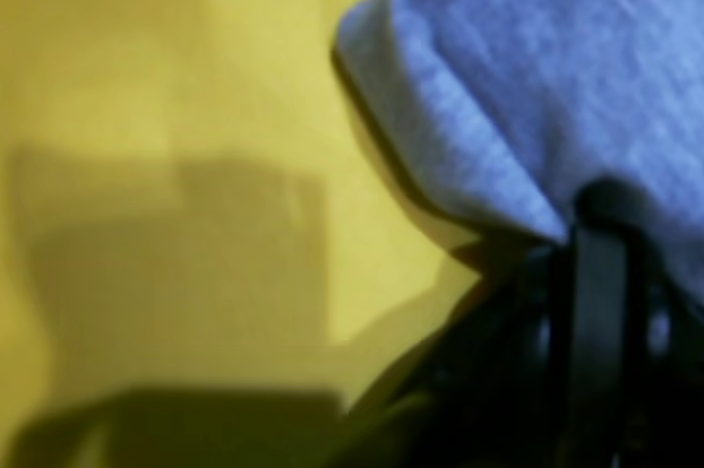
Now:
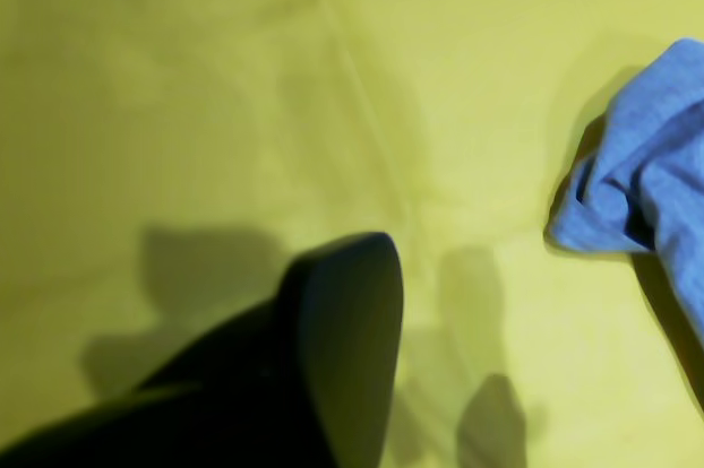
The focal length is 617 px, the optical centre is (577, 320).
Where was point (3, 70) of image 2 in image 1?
out of view
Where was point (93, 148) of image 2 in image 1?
out of view
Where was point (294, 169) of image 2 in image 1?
out of view
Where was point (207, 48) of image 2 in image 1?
out of view
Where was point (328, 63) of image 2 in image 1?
out of view
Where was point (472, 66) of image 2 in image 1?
out of view
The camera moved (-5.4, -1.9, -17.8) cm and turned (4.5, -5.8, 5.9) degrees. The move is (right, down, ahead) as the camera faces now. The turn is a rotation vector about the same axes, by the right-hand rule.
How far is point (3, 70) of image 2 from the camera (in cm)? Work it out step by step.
Match in image 1: out of view, so can't triangulate
Depth by eye ≈ 23.5 cm
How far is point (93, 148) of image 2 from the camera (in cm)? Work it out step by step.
Match in image 1: out of view, so can't triangulate
Depth by eye ≈ 23.7 cm
